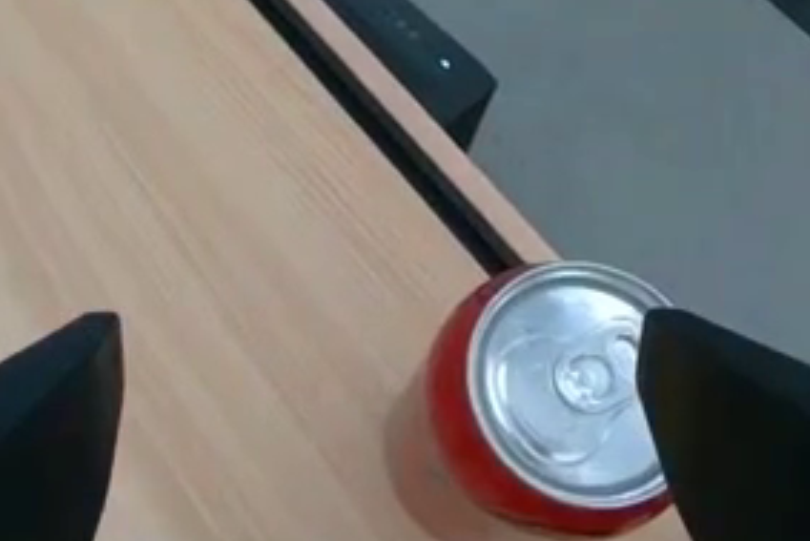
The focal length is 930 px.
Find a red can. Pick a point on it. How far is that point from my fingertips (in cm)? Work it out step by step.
Where the fingertips would meet: pixel (396, 345), depth ≈ 10.9 cm
Red can: pixel (530, 364), depth ≈ 20.7 cm
Ahead = object depth - fingertip depth = 20.7 - 10.9 = 9.8 cm
Right of the fingertips ≈ 4.0 cm
Down from the fingertips ≈ 2.1 cm
Distance = √(ahead² + right² + down²) = √(9.8² + 4.0² + 2.1²) = 10.8 cm
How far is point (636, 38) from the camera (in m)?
1.424
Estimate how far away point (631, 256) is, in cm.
127.2
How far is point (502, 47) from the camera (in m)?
1.407
